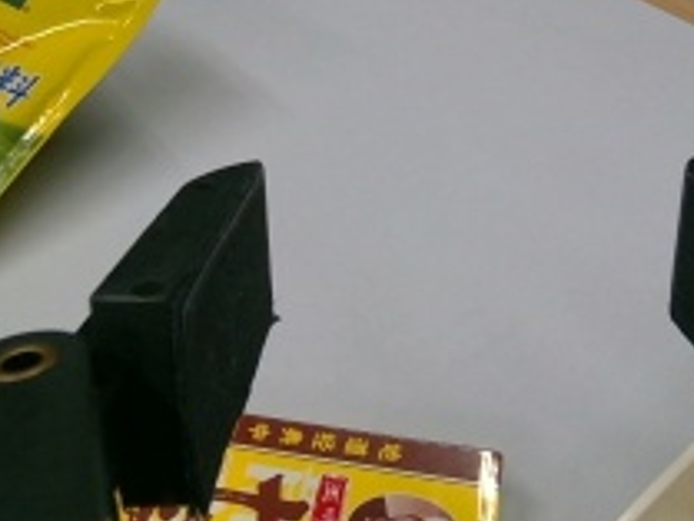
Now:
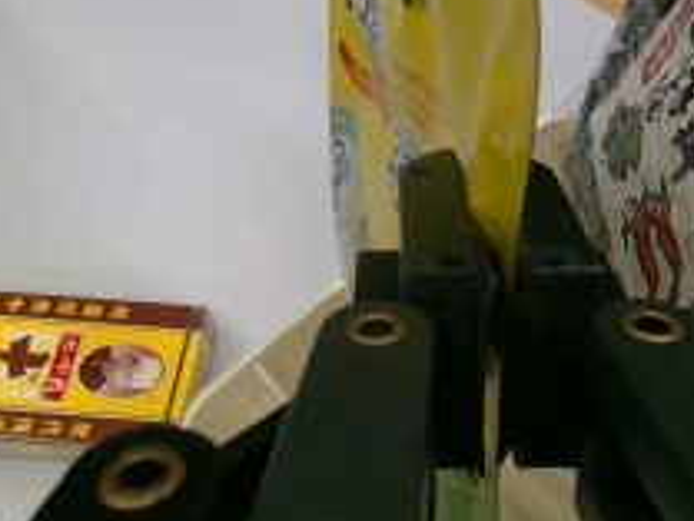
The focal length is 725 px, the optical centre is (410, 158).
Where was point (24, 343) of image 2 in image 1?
[275, 485]
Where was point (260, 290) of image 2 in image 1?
[543, 432]
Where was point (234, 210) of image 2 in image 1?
[493, 328]
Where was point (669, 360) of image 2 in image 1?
on the gripper
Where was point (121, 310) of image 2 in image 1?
[392, 449]
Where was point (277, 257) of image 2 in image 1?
[556, 389]
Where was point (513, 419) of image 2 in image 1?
on the gripper
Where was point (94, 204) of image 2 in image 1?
[327, 311]
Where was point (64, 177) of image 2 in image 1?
[291, 278]
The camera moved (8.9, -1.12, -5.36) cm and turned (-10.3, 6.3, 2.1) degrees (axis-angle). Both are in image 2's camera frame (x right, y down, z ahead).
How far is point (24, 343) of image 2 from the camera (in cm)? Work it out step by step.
Match in image 1: (275, 485)
Lens distortion: small
Without the rotation = (275, 485) rotated by (10.3, -6.3, -2.1) degrees = (211, 350)
Shift in x = 211 - 24 = 187 px
Pixels from centre = 211 - 410 = -199 px
Depth = (focal length * move right - pixels from centre * move ahead) / shift = (725 * 8.9 - (-199) * (-5.36)) / 187 = (6452.5 - 1066.64) / 187 = 5385.86 / 187 = 28.8 cm
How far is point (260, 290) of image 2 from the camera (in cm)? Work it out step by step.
Match in image 1: (543, 432)
Lens distortion: small
Without the rotation = (543, 432) rotated by (10.3, -6.3, -2.1) degrees = (464, 285)
Shift in x = 464 - 260 = 204 px
Pixels from centre = 464 - 410 = 54 px
Depth = (focal length * move right - pixels from centre * move ahead) / shift = (725 * 8.9 - 54 * (-5.36)) / 204 = (6452.5 - (-289.44)) / 204 = 6741.94 / 204 = 33.0 cm
